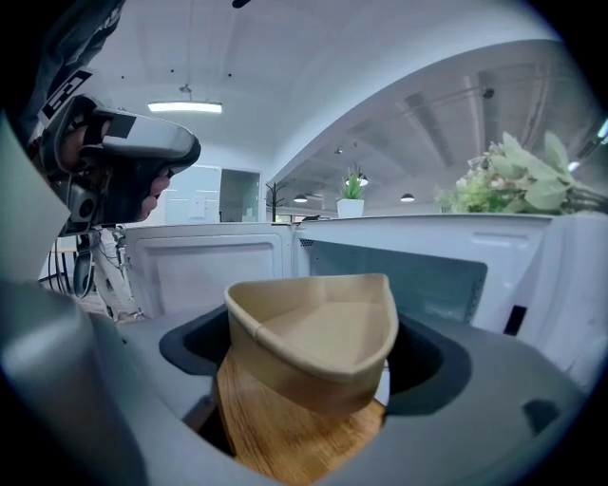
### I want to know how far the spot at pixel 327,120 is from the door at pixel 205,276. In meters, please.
1.88 m

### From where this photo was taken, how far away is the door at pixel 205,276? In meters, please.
0.26 m

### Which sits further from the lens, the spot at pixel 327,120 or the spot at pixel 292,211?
The spot at pixel 292,211

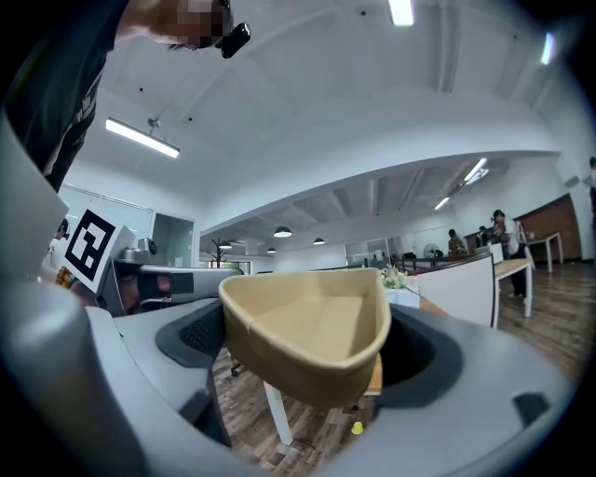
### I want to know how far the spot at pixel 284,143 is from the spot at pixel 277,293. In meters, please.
2.69 m

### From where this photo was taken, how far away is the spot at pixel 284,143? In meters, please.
2.22 m

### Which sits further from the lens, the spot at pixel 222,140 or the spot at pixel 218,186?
The spot at pixel 218,186

